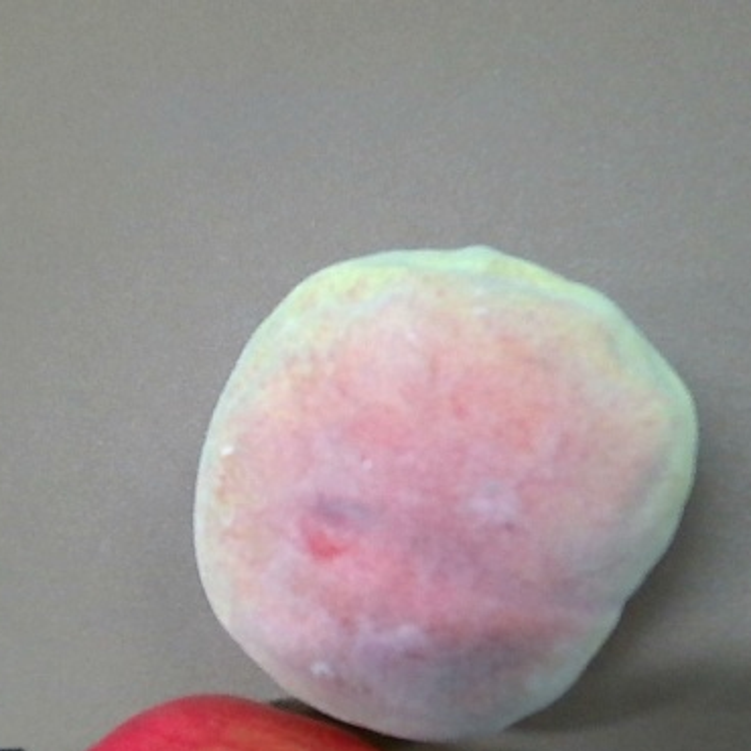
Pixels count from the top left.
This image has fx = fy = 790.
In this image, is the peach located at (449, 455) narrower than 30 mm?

Nope.

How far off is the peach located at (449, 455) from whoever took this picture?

0.096 m.

